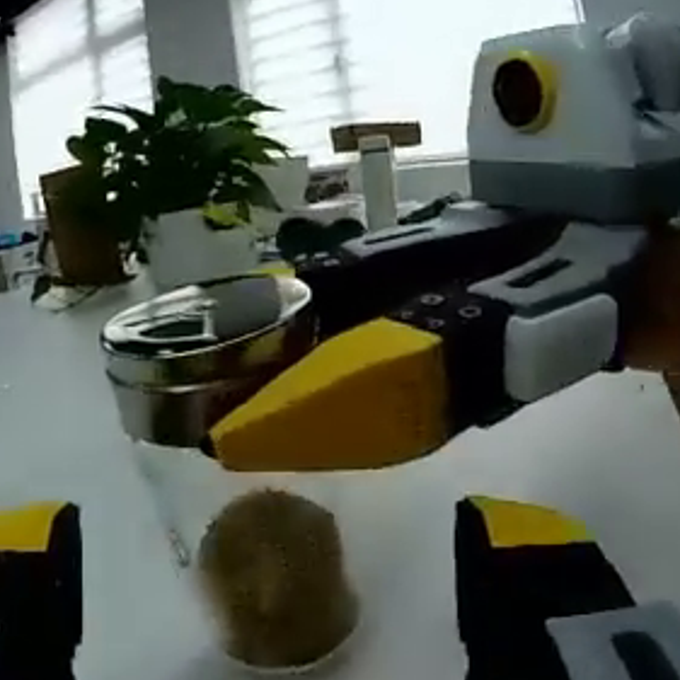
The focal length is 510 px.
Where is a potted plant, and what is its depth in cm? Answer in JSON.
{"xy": [173, 180], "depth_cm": 84.0}
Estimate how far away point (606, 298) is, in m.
0.099
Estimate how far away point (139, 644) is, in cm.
15.8
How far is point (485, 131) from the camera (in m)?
0.165
